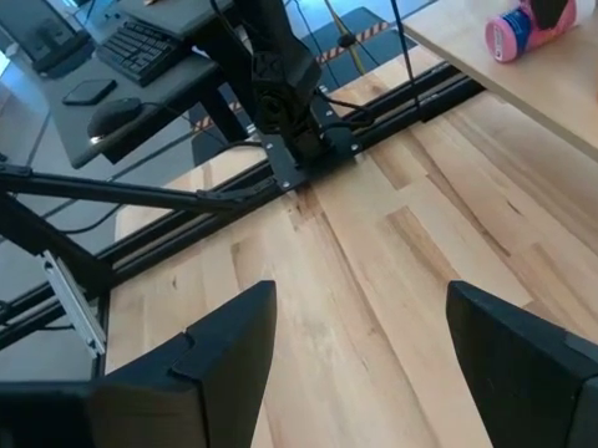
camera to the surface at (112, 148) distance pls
About 832 millimeters.

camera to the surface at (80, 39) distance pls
About 4119 millimeters.

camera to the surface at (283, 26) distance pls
About 438 millimeters.

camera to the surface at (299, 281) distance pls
About 479 millimeters.

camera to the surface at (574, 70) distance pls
About 307 millimeters.

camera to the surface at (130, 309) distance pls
About 575 millimeters.

